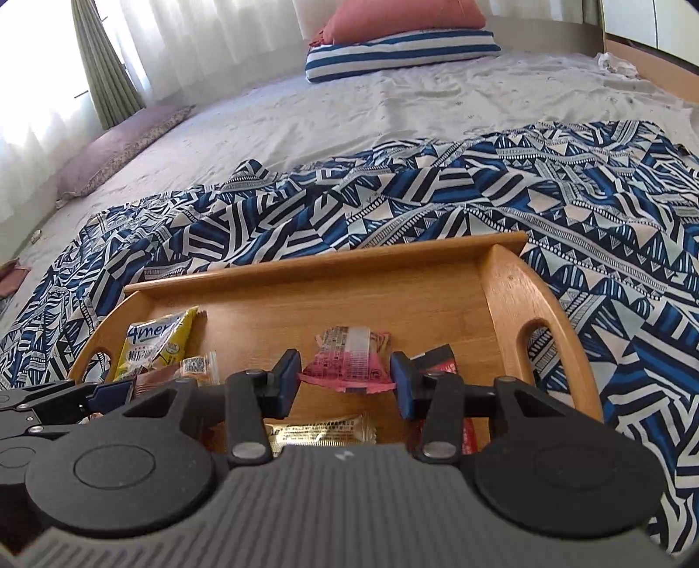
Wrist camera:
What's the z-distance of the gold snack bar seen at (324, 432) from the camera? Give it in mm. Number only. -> 155
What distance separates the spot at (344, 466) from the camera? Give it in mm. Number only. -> 53
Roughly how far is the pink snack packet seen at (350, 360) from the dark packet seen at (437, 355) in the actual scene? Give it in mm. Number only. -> 65
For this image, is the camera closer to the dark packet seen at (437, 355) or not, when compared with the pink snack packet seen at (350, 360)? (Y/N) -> N
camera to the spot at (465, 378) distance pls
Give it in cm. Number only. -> 17.1
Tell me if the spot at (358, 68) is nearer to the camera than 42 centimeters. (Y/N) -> N
